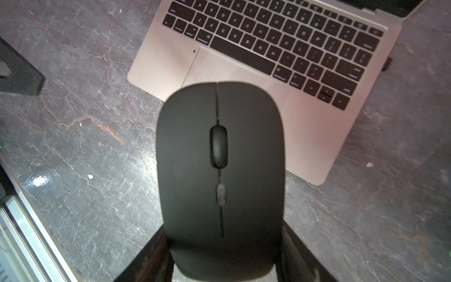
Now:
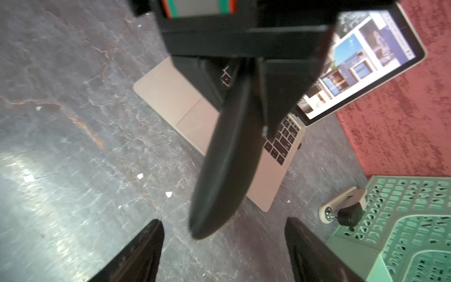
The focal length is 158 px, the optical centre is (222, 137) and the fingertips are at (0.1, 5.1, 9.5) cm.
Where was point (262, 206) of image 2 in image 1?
[310, 178]
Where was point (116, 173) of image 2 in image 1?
[138, 163]
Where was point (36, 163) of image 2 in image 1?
[91, 165]
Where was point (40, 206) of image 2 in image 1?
[101, 195]
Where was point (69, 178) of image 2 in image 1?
[111, 172]
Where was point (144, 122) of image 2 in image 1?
[148, 110]
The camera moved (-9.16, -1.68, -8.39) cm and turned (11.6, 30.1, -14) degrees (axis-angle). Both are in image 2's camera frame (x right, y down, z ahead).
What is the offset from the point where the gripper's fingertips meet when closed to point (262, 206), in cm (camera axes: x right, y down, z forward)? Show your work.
In image 1: (310, 178)
Lens distortion: small
Without the rotation = (310, 178) rotated by (-11.6, -30.1, 14) degrees = (207, 218)
Disparity in x = 207 − 262 = -55 px
Pixels from centre = 207 − 222 = -15 px
Depth = (focal length × move right − pixels from centre × move ahead) ÷ disparity = (158 × (-9.16) − (-15) × (-8.39)) ÷ (-55) = (-1447.28 − 125.85) ÷ (-55) = -1573.13 ÷ (-55) = 28.6 cm
Right of the camera ≈ 7.2 cm
Down from the camera ≈ 11.6 cm
Offset = (right, down, depth) − fingertips = (7.2, 11.6, 28.6) − (0.1, 5.1, 9.5) = (7.1, 6.5, 19.1) cm
Would the fingertips close on that exact spot? no
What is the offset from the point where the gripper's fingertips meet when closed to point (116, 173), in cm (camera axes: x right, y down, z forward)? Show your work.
In image 1: (138, 163)
Lens distortion: small
Without the rotation = (138, 163) rotated by (-11.6, -30.1, 14) degrees = (-60, 175)
Disparity in x = -60 − 116 = -176 px
Pixels from centre = -60 − 222 = -282 px
Depth = (focal length × move right − pixels from centre × move ahead) ÷ disparity = (158 × (-9.16) − (-282) × (-8.39)) ÷ (-176) = (-1447.28 − 2365.98) ÷ (-176) = -3813.26 ÷ (-176) = 21.7 cm
Right of the camera ≈ -14.7 cm
Down from the camera ≈ 4.6 cm
Offset = (right, down, depth) − fingertips = (-14.7, 4.6, 21.7) − (0.1, 5.1, 9.5) = (-14.8, -0.5, 12.2) cm
Would the fingertips close on that exact spot? no
